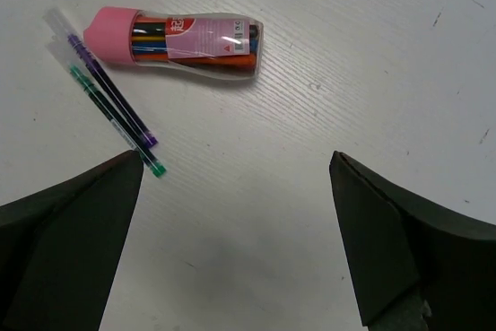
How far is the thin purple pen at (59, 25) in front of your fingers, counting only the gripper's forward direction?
about 16.3cm

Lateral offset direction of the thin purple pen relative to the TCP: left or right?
left

